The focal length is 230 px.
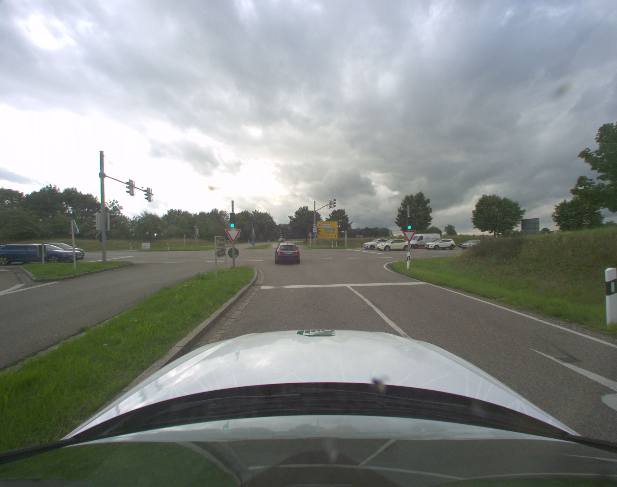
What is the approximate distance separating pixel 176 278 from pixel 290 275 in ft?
17.7

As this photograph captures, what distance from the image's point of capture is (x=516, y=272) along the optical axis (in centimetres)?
908

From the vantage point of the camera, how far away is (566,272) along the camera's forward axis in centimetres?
754

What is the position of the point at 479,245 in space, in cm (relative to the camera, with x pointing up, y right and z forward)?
(-20, 944, 1305)

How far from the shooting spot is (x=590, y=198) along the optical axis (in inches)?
494

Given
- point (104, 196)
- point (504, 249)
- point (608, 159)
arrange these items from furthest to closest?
point (104, 196) > point (608, 159) > point (504, 249)

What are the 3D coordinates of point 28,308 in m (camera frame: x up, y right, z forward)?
(-1.74, -7.56, 6.13)

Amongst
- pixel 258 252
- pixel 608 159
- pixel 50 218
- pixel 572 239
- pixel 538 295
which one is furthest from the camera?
pixel 50 218

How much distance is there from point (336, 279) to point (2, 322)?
917 centimetres

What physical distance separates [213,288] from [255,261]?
39.6 ft

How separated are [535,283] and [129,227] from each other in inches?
2519

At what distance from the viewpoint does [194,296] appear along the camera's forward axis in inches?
225

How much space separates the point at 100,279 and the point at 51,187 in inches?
2536

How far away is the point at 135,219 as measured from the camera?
47.7 m

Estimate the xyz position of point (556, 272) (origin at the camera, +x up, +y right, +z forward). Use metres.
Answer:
(-1.01, 8.24, 7.81)

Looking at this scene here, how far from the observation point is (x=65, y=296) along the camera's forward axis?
7383 millimetres

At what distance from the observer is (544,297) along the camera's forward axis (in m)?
6.26

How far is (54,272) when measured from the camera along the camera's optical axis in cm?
1150

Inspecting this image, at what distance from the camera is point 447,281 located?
840 centimetres

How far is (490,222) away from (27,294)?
64.0 m

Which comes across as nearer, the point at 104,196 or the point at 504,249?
the point at 504,249

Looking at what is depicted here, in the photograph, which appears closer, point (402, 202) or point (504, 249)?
point (504, 249)

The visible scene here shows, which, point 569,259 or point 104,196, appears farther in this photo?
point 104,196
